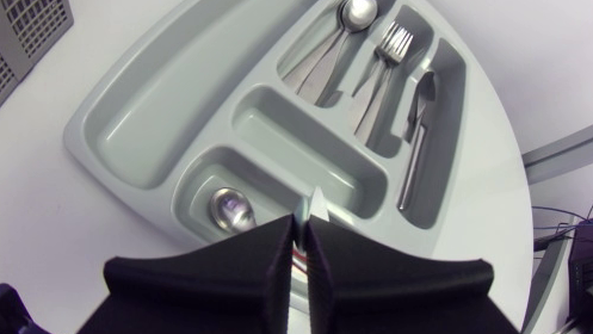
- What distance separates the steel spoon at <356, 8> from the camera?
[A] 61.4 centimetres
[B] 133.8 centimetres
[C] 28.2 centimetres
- C
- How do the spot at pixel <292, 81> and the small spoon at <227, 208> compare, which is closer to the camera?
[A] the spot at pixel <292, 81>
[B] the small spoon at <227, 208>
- B
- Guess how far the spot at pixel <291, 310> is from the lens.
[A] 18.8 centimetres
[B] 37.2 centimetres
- A
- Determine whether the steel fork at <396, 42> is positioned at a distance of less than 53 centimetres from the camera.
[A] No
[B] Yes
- B
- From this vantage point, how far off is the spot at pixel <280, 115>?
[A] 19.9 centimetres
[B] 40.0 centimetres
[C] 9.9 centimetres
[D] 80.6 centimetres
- A
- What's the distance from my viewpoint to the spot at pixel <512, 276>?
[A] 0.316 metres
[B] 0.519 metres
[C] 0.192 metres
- A
